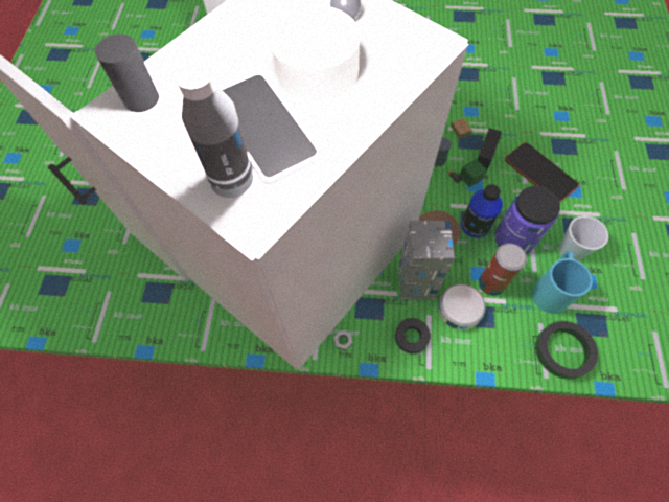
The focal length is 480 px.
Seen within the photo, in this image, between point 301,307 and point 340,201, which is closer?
point 340,201

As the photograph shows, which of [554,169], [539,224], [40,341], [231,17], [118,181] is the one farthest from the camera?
[554,169]

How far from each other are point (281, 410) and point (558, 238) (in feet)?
3.226

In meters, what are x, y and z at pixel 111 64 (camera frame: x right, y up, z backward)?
(-0.225, 0.188, -0.484)

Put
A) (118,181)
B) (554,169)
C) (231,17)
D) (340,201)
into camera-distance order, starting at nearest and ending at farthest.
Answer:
(340,201) < (231,17) < (118,181) < (554,169)

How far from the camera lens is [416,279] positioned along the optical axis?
860 millimetres

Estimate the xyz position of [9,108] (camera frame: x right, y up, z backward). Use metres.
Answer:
(-0.807, 0.355, -1.195)

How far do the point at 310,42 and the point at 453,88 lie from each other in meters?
0.200

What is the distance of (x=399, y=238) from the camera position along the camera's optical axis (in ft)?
3.071

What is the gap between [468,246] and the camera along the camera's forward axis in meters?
1.005

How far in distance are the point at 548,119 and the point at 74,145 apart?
3.324 feet

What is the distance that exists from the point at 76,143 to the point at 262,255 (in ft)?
1.052

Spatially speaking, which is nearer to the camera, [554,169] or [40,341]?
[40,341]

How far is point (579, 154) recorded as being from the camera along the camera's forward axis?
43.45 inches

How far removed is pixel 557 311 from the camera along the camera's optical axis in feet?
3.031

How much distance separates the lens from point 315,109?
21.48 inches

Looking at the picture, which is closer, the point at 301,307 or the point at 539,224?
the point at 301,307

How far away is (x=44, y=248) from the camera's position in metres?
1.020

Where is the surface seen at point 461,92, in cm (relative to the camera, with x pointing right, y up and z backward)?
(31.5, 39.3, -119.2)

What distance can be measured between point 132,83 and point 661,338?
989mm

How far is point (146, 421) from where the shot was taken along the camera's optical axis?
1524mm

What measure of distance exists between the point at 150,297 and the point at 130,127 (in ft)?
1.666

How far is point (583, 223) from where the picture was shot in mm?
956
